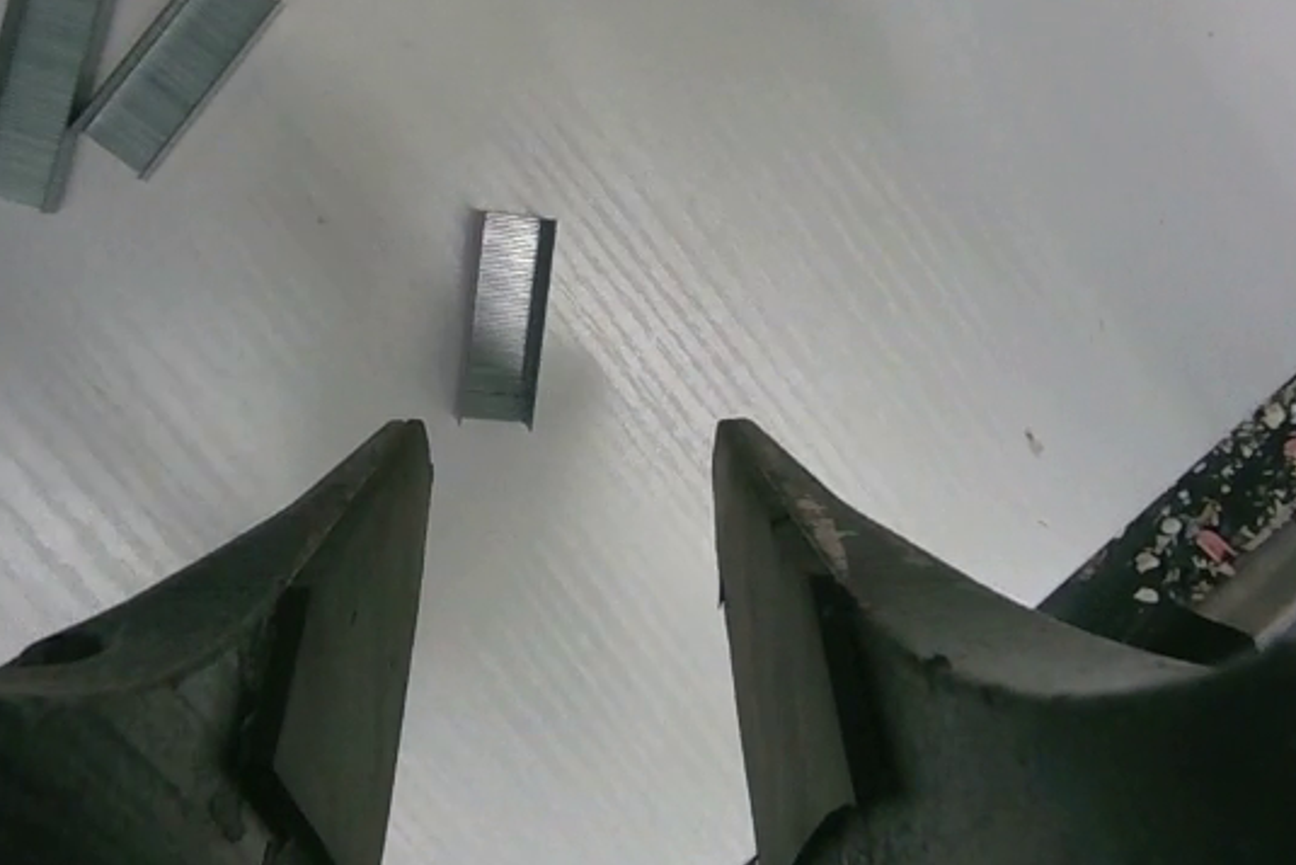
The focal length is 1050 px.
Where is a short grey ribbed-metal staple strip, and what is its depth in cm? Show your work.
Location: (512, 270)
Edge pixels: (495, 416), (518, 214)
Size in pixels = sqrt((518 - 495)^2 + (416 - 214)^2) = 203 px
Real size ≈ 3.5 cm
Distance = focal length * real size / size in pixels = 1050 * 3.5 / 203 = 18.1 cm
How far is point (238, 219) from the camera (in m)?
0.171
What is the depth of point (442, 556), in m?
0.184
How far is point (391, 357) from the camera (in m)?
0.179
